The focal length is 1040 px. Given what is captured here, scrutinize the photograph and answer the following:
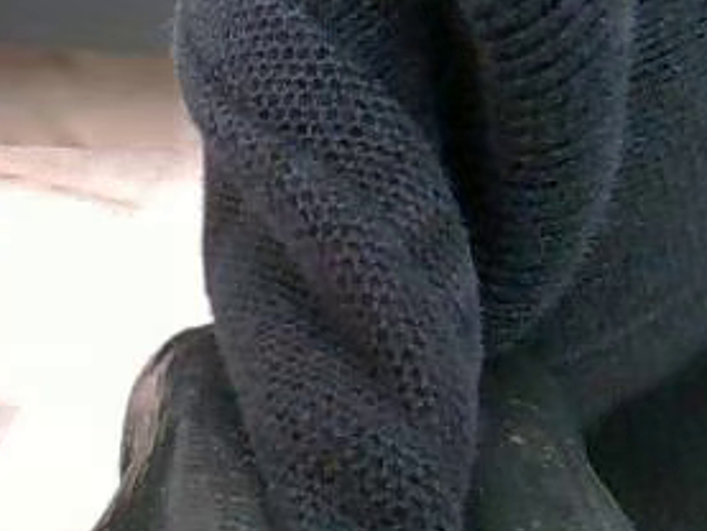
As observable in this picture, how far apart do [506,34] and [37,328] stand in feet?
3.05

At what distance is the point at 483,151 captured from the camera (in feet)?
0.23

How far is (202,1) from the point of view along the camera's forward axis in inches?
2.77

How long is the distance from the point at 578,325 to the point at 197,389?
42 millimetres

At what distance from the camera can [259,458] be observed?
0.06 meters

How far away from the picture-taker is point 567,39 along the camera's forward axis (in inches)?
2.58

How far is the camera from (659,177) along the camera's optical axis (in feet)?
0.30

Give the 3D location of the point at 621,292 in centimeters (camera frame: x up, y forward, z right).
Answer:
(-0.3, 9.8, 2.5)

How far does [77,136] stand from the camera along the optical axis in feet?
3.76

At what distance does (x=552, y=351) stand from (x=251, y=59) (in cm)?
4.4

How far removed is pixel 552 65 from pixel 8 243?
1.01 metres

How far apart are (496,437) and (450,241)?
1.5 centimetres

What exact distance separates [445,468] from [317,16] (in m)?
0.03

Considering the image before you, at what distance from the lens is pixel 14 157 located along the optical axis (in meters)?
1.11

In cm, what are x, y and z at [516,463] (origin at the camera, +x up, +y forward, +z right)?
(-1.3, 6.7, 1.1)

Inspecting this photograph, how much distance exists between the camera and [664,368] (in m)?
0.11

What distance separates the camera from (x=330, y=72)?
0.06m

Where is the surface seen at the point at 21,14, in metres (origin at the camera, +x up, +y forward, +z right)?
(0.223, 0.898, -0.294)
